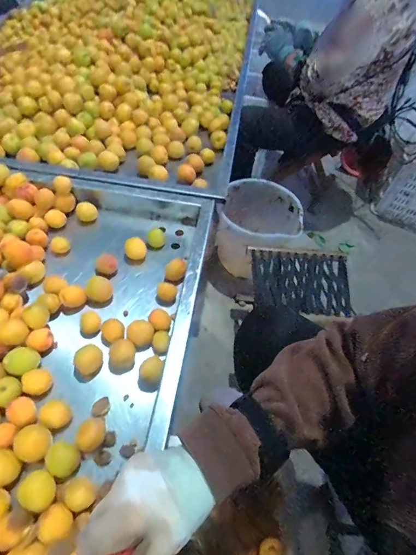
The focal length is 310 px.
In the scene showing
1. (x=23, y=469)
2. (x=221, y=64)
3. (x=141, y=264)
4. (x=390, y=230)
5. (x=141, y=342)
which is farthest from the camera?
(x=390, y=230)

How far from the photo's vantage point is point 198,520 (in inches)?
10.36

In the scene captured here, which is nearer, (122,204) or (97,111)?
(122,204)

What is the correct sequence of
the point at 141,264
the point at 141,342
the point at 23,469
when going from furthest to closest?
the point at 141,264 → the point at 141,342 → the point at 23,469

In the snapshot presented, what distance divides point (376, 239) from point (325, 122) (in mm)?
508

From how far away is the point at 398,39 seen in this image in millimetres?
827

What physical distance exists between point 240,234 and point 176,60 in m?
0.703

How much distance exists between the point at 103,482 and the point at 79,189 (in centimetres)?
54.6

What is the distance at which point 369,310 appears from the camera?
1124 millimetres

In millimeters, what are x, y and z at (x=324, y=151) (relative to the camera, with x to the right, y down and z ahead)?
(432, -468, 1146)

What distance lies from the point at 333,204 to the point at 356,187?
0.359ft

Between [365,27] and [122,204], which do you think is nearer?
[122,204]

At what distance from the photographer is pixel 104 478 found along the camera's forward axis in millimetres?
396

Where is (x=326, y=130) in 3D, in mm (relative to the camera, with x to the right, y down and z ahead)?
(398, -494, 1037)

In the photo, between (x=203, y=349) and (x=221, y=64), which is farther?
(x=221, y=64)

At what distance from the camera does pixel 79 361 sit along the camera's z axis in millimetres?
461

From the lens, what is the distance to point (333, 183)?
1.293 meters

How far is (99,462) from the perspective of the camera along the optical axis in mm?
408

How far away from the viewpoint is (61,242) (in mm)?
599

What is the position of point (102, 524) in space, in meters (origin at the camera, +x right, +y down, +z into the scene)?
(-0.084, 0.196, 0.245)

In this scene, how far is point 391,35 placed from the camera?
0.819m

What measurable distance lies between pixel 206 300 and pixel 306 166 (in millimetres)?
717

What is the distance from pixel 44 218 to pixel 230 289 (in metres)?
0.606
